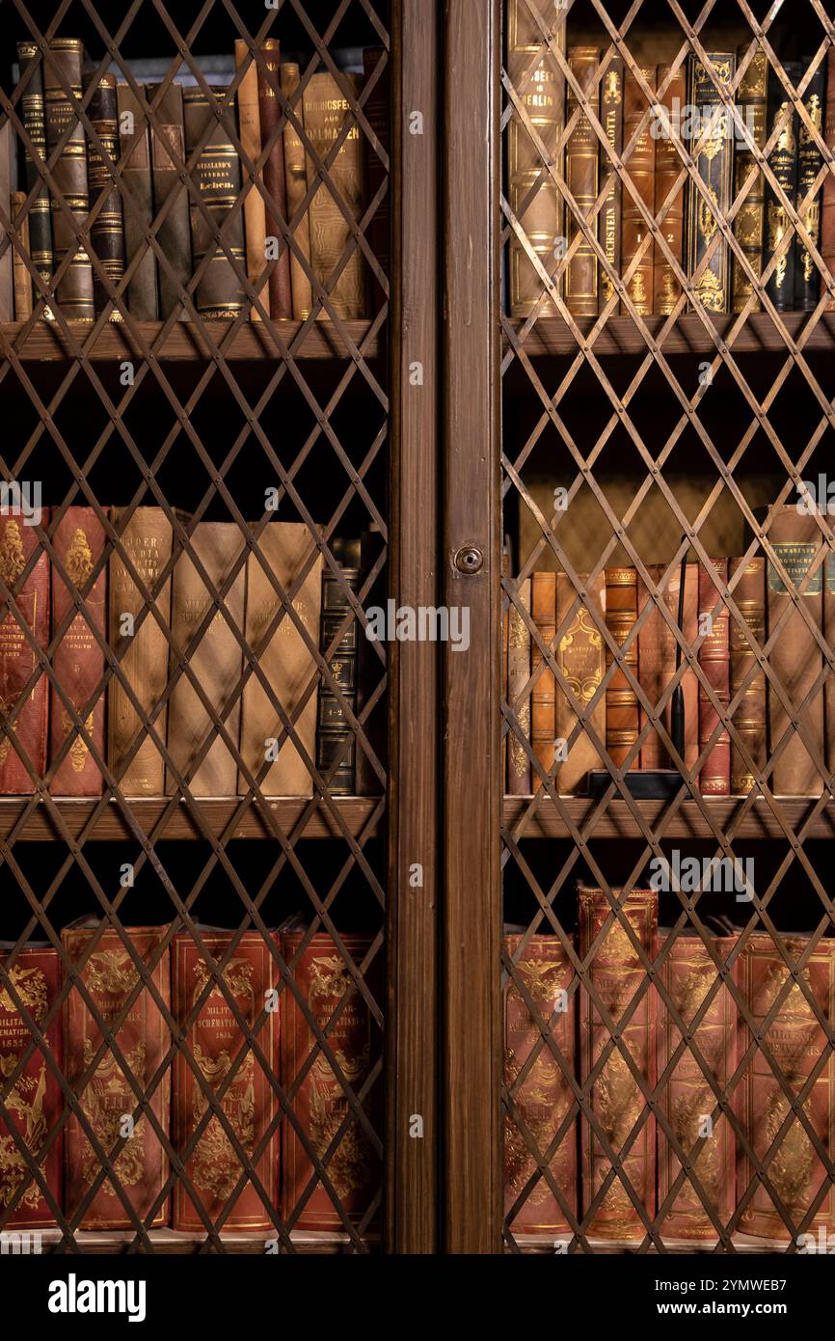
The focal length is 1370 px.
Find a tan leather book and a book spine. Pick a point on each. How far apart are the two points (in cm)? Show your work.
Tan leather book: pixel (140, 649), depth ~ 115.5 cm
Book spine: pixel (539, 1085), depth ~ 112.9 cm
Offset across the image ~ 49.1 cm
Depth offset = 115.5 - 112.9 = 2.6 cm
Distance = sqrt(offset across the image**2 + depth offset**2) = sqrt(49.1**2 + 2.6**2) = 49.2 cm
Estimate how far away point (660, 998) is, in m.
1.133
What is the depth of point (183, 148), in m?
1.153
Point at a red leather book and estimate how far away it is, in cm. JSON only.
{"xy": [215, 1069], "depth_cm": 114.4}
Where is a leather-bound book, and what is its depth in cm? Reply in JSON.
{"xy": [617, 1073], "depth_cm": 113.0}
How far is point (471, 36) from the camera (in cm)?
108.8
